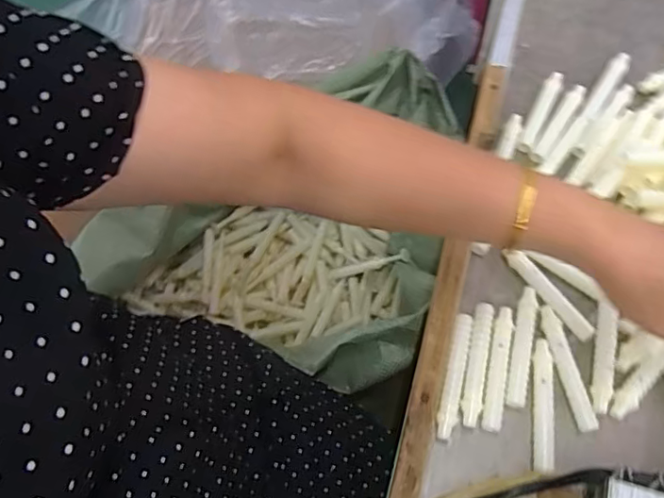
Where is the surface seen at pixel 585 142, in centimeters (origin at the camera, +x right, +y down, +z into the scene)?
(22.6, -9.5, 50.6)

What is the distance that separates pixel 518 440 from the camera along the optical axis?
0.406m

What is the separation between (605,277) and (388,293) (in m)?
0.540

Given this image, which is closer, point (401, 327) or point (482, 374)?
point (482, 374)

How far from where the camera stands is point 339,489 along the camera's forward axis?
18.94 inches

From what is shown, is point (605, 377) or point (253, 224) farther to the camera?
point (253, 224)

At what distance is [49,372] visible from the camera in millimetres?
207

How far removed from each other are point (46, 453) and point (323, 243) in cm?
64.2

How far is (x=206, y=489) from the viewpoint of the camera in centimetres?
37.2

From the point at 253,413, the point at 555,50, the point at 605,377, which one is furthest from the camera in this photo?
the point at 555,50

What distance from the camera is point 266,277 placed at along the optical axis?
0.831 meters

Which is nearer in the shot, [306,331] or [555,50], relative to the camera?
[555,50]

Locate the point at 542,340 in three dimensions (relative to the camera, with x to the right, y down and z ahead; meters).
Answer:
(0.160, 0.069, 0.430)

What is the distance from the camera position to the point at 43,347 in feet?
0.678

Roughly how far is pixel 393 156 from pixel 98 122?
6.62 inches

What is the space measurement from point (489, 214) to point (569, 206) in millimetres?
45

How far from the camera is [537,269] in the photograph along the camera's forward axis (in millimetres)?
459

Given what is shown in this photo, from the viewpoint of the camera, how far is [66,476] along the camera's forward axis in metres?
0.205

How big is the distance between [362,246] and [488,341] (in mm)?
439

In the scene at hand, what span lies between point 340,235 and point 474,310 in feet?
1.324

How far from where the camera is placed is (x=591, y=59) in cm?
56.5

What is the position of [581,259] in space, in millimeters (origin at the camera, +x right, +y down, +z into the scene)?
(148, 6, 335)

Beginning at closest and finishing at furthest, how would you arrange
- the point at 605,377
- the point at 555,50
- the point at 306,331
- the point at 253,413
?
the point at 605,377 → the point at 253,413 → the point at 555,50 → the point at 306,331
